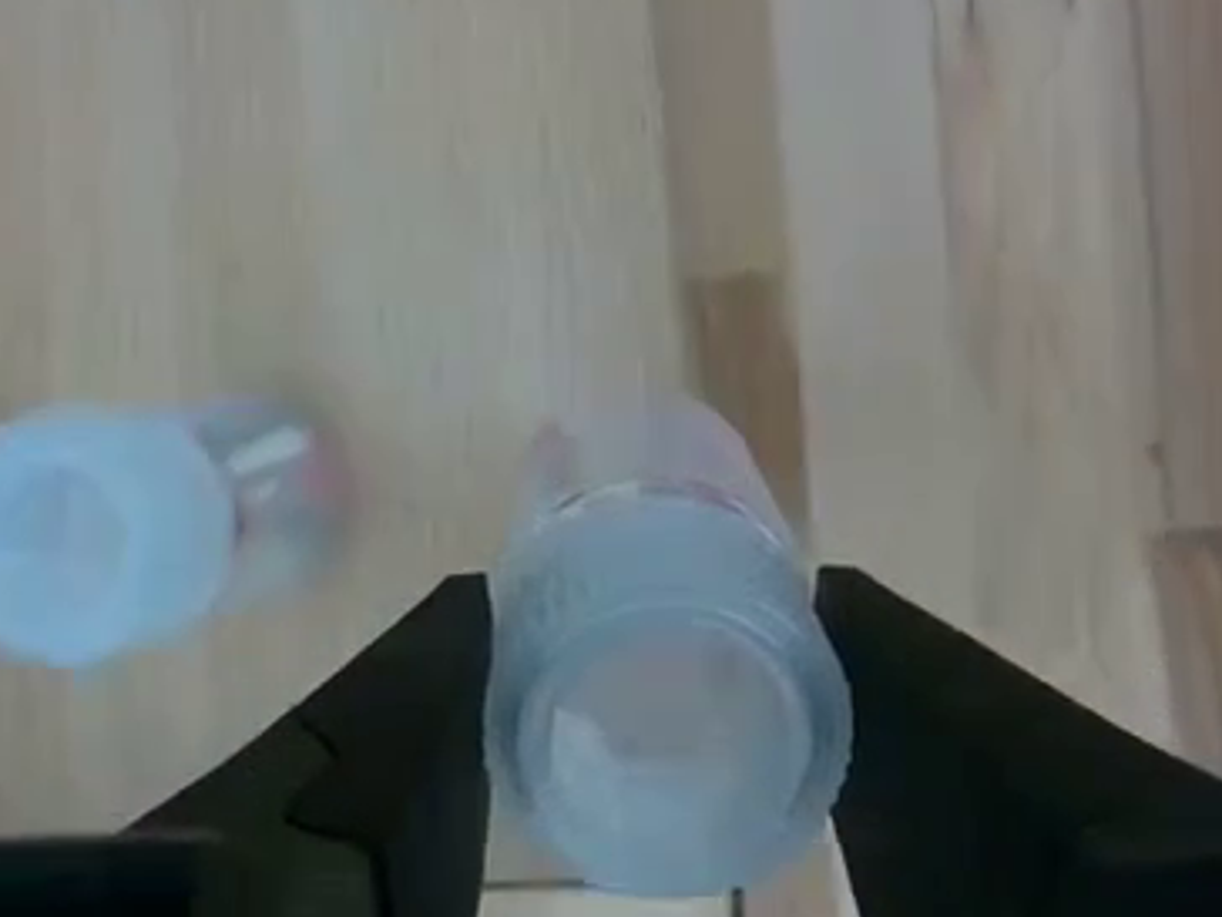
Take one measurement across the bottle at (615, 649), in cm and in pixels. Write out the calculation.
True size ≈ 2.7 cm
Opposite edges: (495, 649), (830, 649)
Size in the image = 830 - 495 = 335 px
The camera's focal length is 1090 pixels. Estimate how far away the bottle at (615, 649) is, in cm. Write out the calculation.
Distance from the camera = focal length * true size / size in the image = 1090 * 2.7 / 335 = 8.8 cm
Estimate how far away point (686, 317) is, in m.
0.320
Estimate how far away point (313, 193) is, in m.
0.184
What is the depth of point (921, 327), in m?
0.310
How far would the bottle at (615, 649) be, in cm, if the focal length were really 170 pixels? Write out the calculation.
Distance from the camera = focal length * true size / size in the image = 170 * 2.7 / 335 = 1.4 cm
